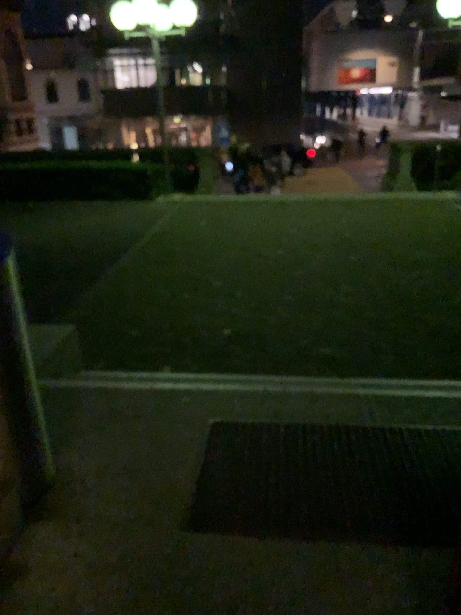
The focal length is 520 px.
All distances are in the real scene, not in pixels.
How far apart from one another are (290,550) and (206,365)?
7.44 ft

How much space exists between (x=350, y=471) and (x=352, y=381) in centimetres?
83

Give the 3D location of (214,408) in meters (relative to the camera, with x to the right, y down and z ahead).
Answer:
(-0.08, 0.56, 2.69)

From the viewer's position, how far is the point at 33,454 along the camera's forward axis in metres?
2.06

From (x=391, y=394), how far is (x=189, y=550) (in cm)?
141

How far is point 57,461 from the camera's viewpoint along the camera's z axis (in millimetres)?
2312

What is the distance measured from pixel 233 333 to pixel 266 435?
2.13m

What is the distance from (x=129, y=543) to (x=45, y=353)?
1.83 meters

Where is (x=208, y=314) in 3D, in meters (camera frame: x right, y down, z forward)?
(-0.20, 0.13, 4.93)

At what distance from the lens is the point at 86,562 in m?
1.77

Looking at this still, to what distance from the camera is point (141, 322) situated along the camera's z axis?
15.7ft

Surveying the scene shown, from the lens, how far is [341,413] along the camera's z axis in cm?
259

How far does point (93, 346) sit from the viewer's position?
14.2 ft

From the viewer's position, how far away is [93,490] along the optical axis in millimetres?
2127

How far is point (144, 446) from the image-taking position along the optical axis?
94.4 inches

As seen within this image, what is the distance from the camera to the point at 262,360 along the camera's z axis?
13.3ft

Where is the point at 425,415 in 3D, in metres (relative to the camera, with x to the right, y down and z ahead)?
(0.95, 0.56, 2.53)

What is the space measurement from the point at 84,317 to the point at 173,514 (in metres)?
3.22
